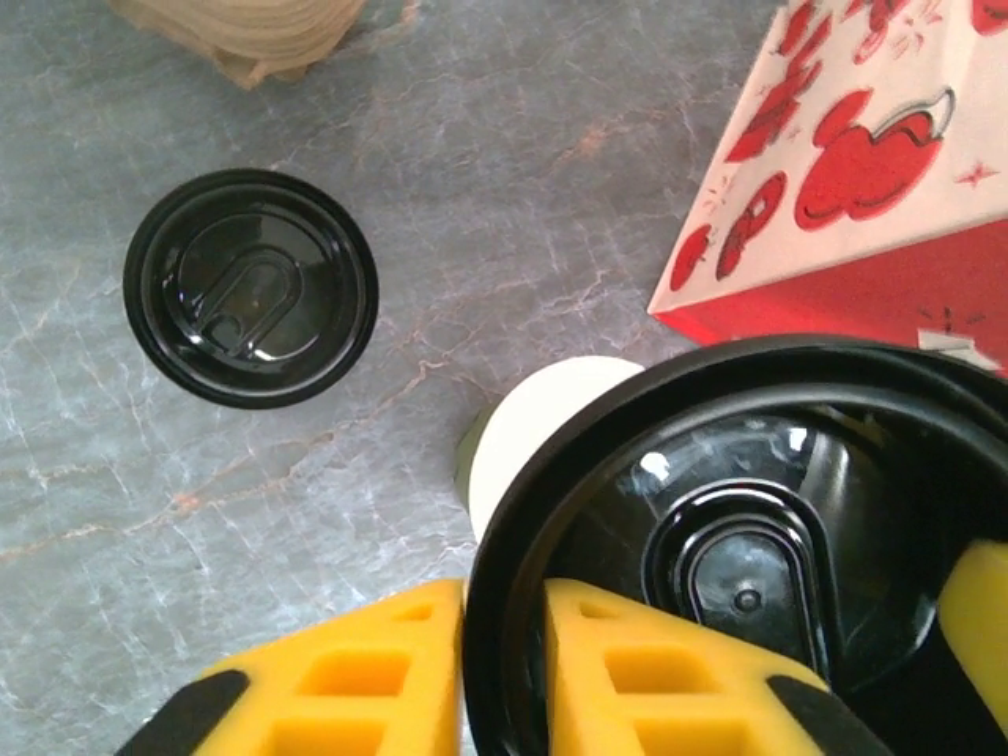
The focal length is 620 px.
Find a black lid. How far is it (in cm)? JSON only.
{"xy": [249, 276], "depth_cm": 24.3}
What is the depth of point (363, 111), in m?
0.30
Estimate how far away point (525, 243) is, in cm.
32.1
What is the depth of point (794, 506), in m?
0.10
